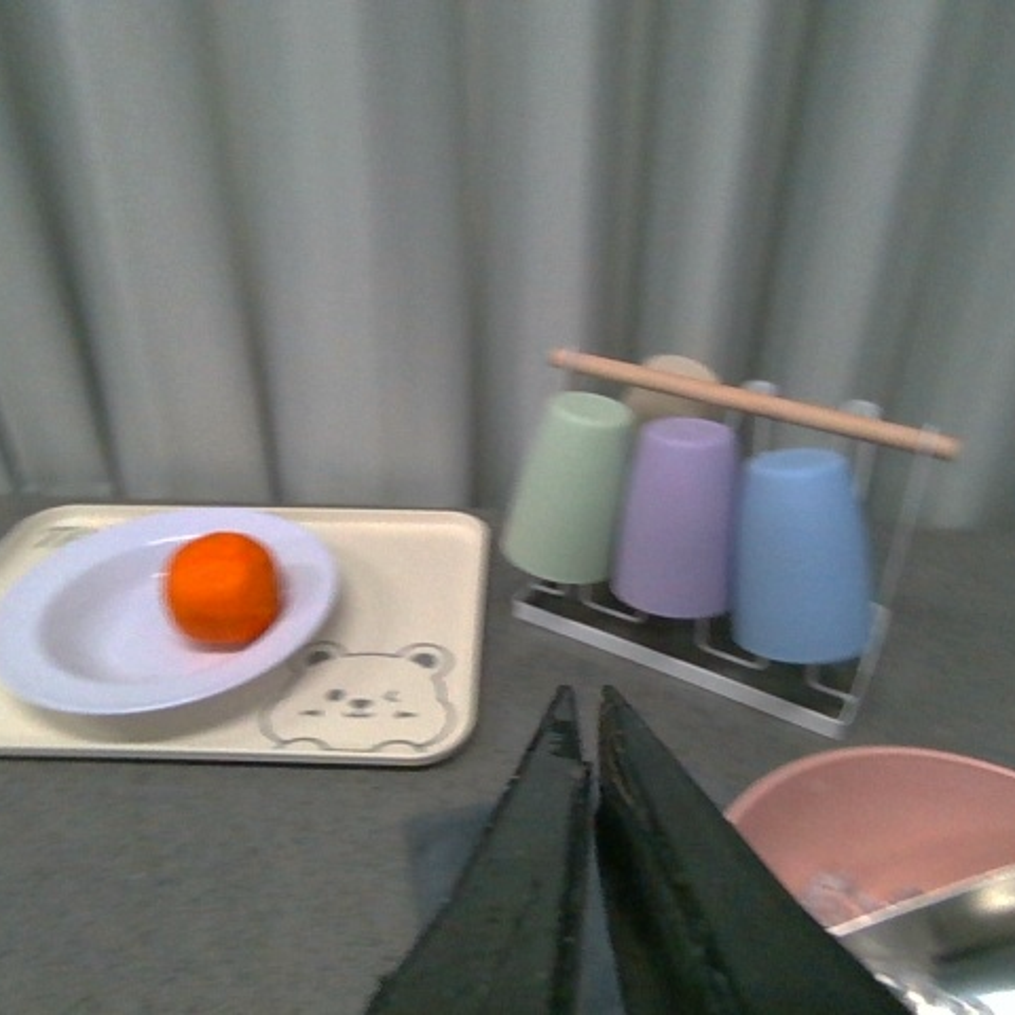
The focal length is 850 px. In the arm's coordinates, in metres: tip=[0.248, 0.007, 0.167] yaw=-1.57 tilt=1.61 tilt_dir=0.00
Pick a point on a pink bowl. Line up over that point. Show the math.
Pink bowl: pixel (865, 829)
Spot straight below the gripper: below the image
Offset right in the image ≈ 0.153 m
Offset up in the image ≈ 0.191 m
Image right, in the arm's axes = (cos(yaw), sin(yaw)) = (cos(-1.57), sin(-1.57)) = (0.001, -1.000)
Image up, in the arm's axes = (-sin(yaw), cos(yaw)) = (1.000, 0.001)
Move = offset right * image right + offset up * image up = 0.153 * (0.001, -1.000) + 0.191 * (1.000, 0.001) = (0.191, -0.153) m
Target = tip + move = (0.248, 0.007) + (0.191, -0.153) = (0.439, -0.146) m
Distance to move = sqrt(0.191^2 + (-0.153)^2) = 0.245 m
Lined up already (within 0.02 m)? 0.245 >= 0.02, so no
